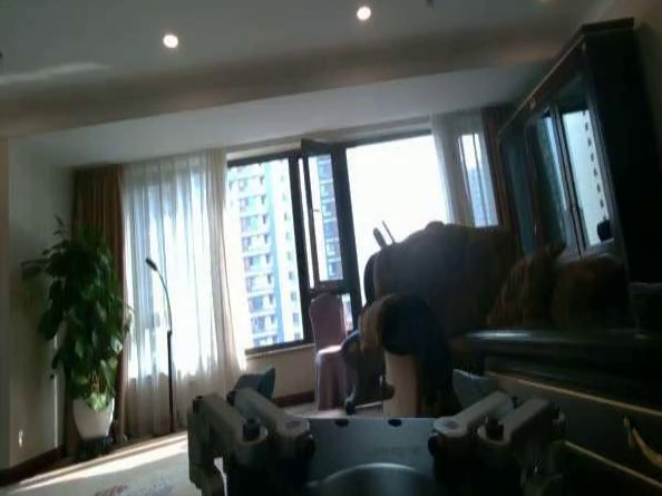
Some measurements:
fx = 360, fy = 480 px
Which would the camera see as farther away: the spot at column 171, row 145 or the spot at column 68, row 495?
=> Farther: the spot at column 171, row 145
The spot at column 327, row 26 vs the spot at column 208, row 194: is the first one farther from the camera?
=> nope
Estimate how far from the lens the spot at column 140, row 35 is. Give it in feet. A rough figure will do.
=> 9 feet, roughly.
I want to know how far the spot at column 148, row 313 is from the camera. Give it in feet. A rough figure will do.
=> Around 13 feet.
